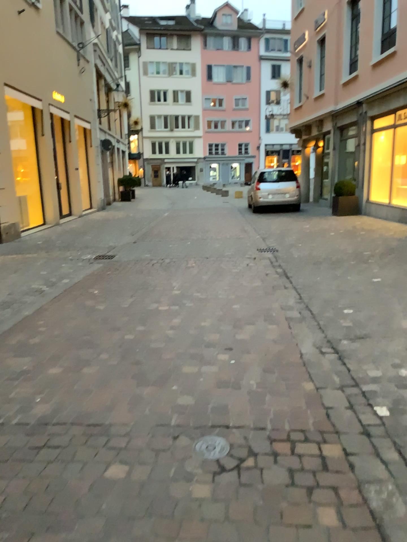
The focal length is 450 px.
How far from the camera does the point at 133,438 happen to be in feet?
7.34

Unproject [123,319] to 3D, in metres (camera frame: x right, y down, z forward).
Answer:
(-0.73, 0.50, 4.11)

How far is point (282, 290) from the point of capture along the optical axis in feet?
16.1

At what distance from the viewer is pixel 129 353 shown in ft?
10.9

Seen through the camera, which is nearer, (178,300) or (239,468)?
(239,468)

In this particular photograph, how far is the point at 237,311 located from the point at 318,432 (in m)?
2.03

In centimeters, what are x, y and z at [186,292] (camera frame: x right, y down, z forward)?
(-18, 30, 491)

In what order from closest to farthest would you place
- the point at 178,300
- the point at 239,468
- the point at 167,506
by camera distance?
the point at 167,506, the point at 239,468, the point at 178,300

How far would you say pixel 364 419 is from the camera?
241cm

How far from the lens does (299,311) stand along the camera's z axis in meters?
4.23

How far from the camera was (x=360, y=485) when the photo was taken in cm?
190

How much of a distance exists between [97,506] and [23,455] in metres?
0.58

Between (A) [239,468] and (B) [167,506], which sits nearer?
(B) [167,506]

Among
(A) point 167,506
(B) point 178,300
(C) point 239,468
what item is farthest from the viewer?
(B) point 178,300

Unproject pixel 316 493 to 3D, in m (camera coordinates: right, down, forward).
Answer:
(0.47, 0.94, 1.84)

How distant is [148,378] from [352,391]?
1272mm

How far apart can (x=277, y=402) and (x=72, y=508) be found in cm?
126

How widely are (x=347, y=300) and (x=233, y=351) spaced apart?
1.66 metres

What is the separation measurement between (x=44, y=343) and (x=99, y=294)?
136 cm

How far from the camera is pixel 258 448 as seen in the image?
2.14 meters

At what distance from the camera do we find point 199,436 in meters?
2.24

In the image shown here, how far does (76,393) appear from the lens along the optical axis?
2.72 metres
